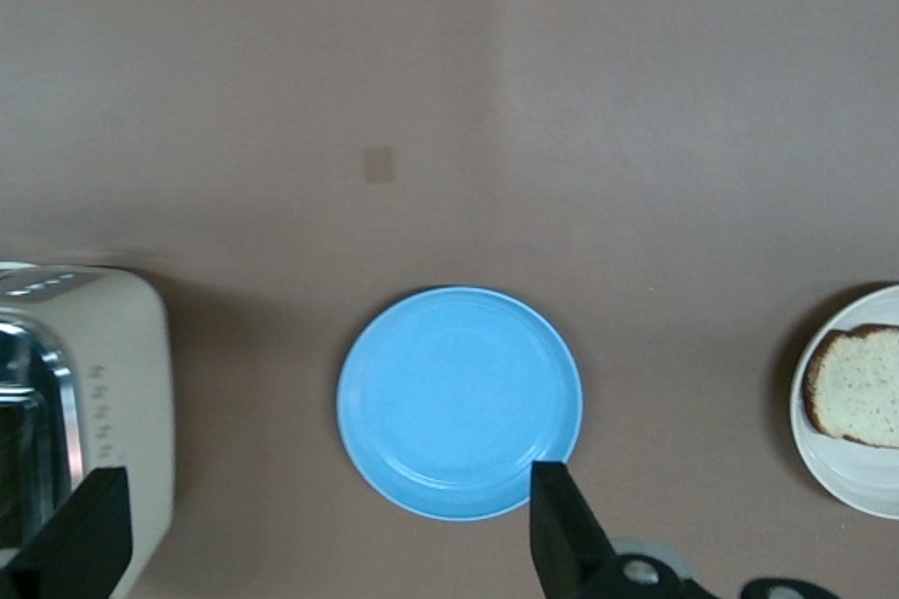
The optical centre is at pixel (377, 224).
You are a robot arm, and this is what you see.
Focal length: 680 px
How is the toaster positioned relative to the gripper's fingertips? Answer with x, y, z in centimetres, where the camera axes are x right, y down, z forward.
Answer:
[-18.5, 1.9, 22.7]
